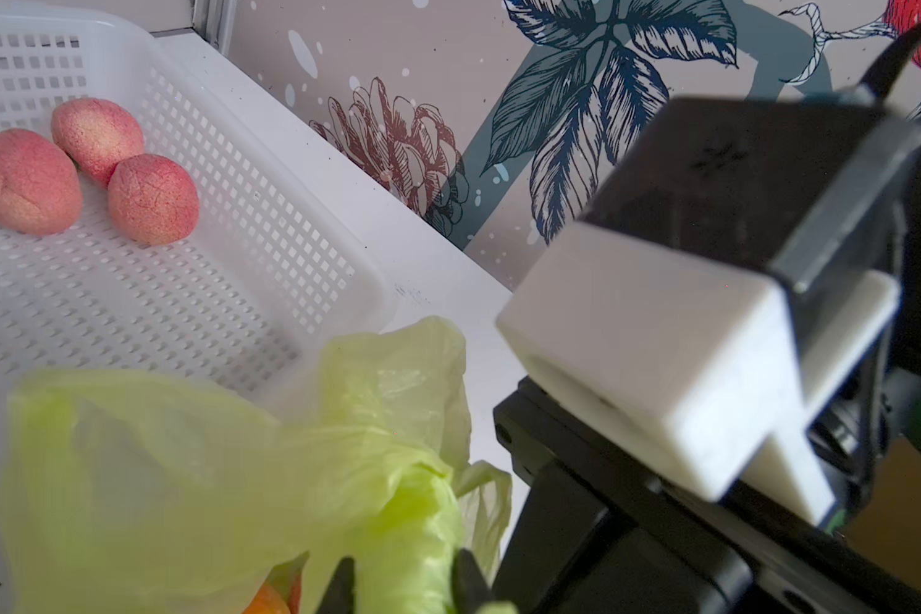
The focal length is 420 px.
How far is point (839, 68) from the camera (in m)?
0.430
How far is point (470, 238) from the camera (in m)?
0.696
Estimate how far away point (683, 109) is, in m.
0.061
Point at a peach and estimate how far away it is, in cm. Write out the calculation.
Pixel: (21, 175)
Endpoints: (3, 226), (46, 139)
Apparent size = √((46 − 3)² + (226 − 139)²) = 97 px
Actual size ≈ 6.4 cm
Depth = focal length × actual size / apparent size = 420 × 6.4 / 97 = 27.7 cm
